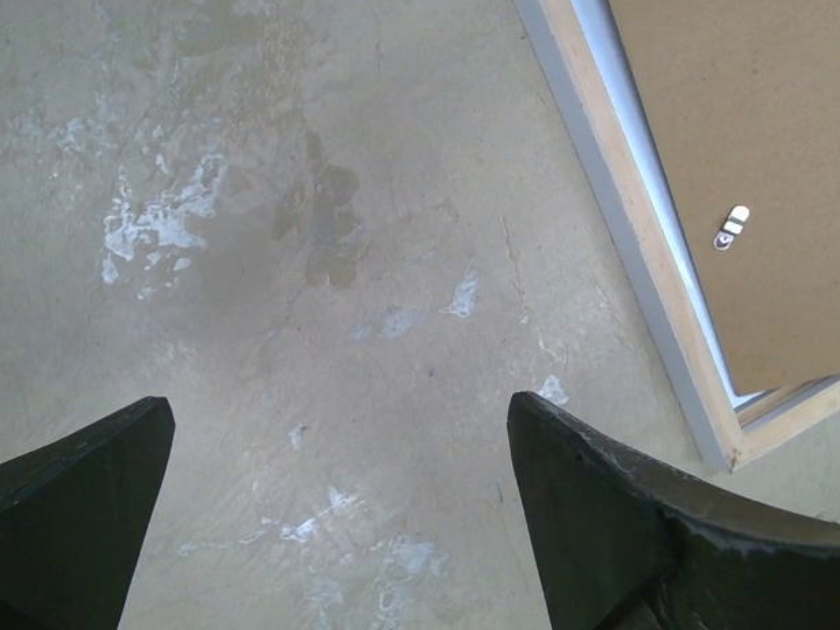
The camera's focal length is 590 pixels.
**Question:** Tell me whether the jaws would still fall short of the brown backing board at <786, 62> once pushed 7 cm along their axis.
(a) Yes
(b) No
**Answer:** a

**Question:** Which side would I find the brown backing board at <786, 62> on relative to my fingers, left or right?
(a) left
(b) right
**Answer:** b

